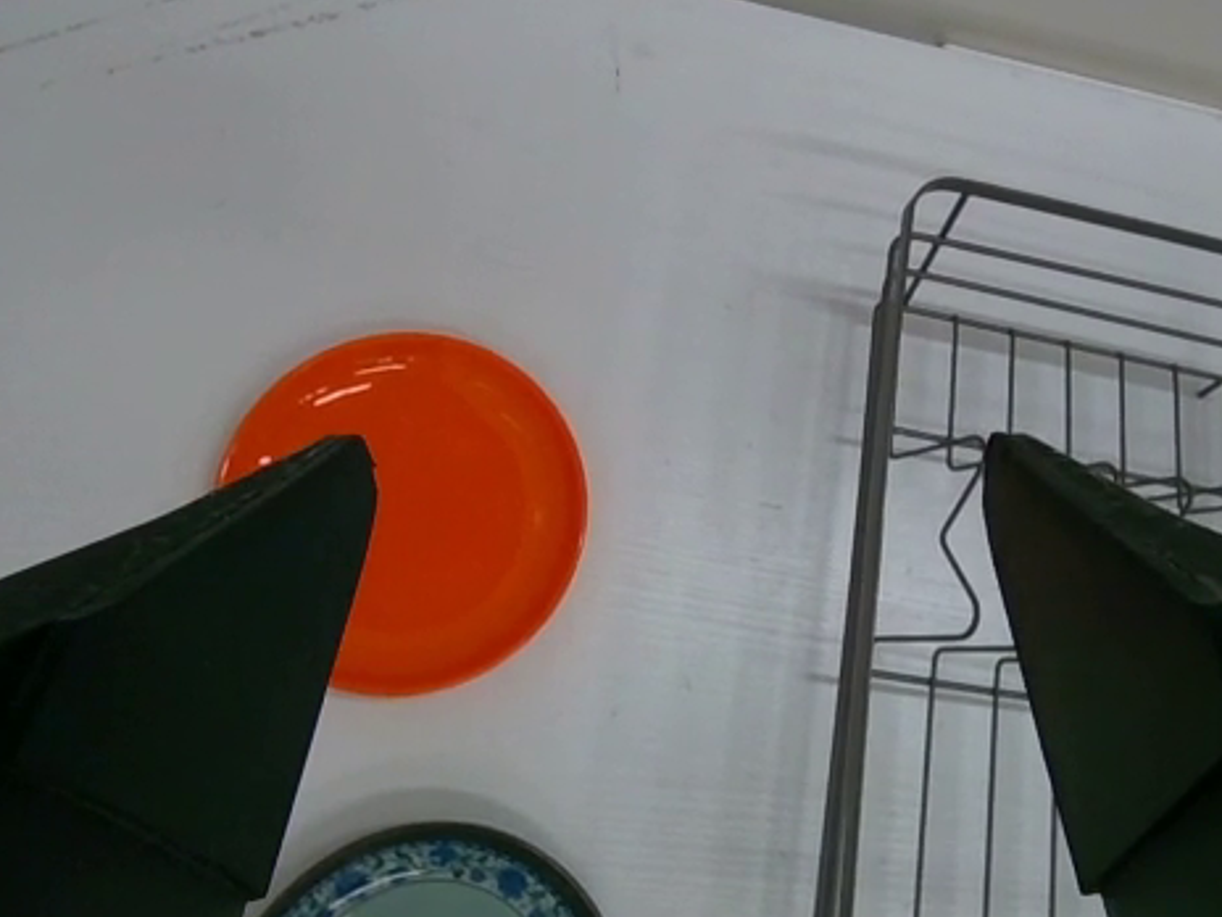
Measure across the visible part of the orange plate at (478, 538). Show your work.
Physical size ≈ 15.3 cm
Opposite edges: (333, 348), (508, 655)
Size in the image = √((508 − 333)² + (655 − 348)²) = 353 px
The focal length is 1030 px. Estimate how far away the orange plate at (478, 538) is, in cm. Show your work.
Distance from the camera = focal length × physical size ÷ size in the image = 1030 × 15.3 ÷ 353 = 44.6 cm
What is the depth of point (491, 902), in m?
0.40
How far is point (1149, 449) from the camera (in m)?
0.53
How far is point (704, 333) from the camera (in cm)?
49.9
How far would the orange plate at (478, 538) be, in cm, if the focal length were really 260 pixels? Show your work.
Distance from the camera = focal length × physical size ÷ size in the image = 260 × 15.3 ÷ 353 = 11.3 cm
